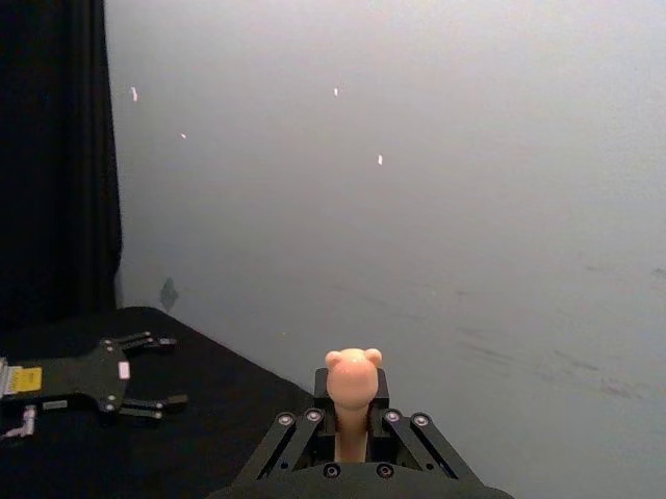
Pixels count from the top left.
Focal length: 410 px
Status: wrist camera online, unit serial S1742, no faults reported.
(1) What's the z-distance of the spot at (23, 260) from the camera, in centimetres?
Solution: Approximately 86.9 centimetres.
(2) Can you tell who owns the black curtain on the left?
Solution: No, the photo can't show that.
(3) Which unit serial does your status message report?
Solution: The status message gives the unit serial as S1742.
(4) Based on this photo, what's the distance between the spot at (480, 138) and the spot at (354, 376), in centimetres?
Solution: Looks like 37.0 centimetres.
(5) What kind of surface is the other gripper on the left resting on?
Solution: A black surface.
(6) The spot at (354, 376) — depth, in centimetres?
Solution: The camera is 13.7 centimetres from the spot at (354, 376).
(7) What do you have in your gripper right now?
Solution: I'm holding a smooth, peach-coloured object with a rounded head and two small ear-like bumps.
